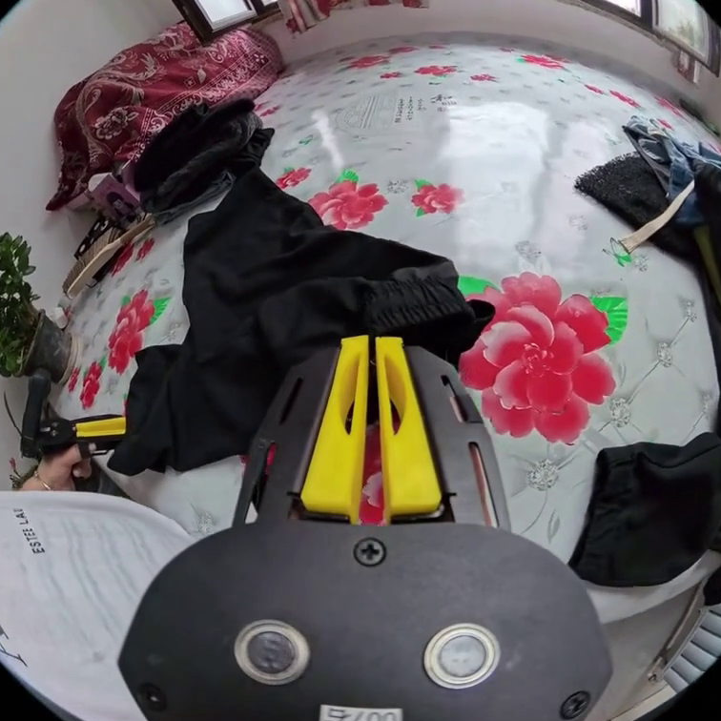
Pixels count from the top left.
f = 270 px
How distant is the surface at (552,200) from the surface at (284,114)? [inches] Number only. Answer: 39.6
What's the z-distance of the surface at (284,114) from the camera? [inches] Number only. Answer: 29.2
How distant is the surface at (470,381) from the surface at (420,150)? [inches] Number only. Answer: 20.4
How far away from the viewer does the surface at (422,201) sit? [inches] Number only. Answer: 16.6
